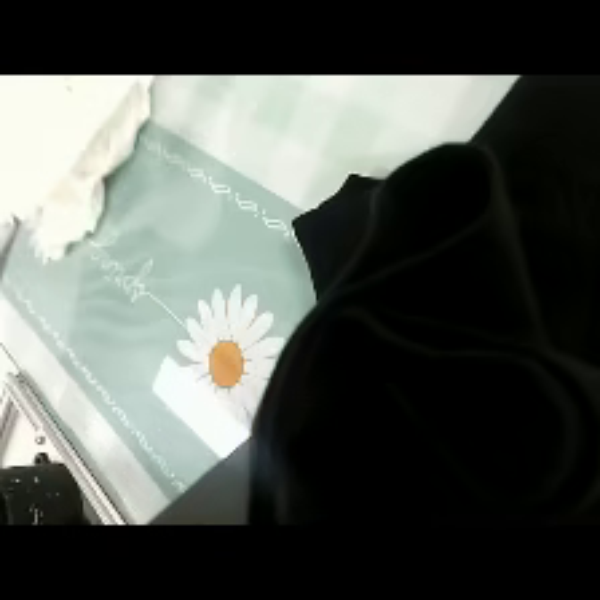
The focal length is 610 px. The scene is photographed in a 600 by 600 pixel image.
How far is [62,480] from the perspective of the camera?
24.56 inches

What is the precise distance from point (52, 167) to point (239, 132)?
0.866 ft

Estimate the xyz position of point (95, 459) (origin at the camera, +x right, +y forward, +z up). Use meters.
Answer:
(-0.173, 0.643, -0.132)

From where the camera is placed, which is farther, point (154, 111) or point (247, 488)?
point (154, 111)

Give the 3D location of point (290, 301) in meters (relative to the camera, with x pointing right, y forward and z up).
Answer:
(0.023, 0.465, 0.024)

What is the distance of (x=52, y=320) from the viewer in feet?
2.370

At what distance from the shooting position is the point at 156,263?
0.586m

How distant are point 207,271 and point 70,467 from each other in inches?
11.02

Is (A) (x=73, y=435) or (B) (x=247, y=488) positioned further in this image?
(A) (x=73, y=435)

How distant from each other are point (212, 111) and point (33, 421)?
0.414 m

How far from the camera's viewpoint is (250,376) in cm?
49.1

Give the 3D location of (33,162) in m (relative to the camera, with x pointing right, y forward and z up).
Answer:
(-0.255, 0.690, 0.192)

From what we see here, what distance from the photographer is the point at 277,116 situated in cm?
48.6

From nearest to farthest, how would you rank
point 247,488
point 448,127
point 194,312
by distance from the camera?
1. point 247,488
2. point 448,127
3. point 194,312

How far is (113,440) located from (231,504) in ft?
1.652

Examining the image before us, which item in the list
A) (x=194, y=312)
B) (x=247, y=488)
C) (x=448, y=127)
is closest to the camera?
(x=247, y=488)

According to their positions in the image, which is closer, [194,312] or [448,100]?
[448,100]

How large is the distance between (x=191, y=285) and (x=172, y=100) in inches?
7.15

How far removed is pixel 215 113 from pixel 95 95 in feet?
0.546

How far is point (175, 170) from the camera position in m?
0.575

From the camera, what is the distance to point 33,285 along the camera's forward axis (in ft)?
2.492

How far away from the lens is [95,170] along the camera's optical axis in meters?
0.650

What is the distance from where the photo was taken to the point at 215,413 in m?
0.517
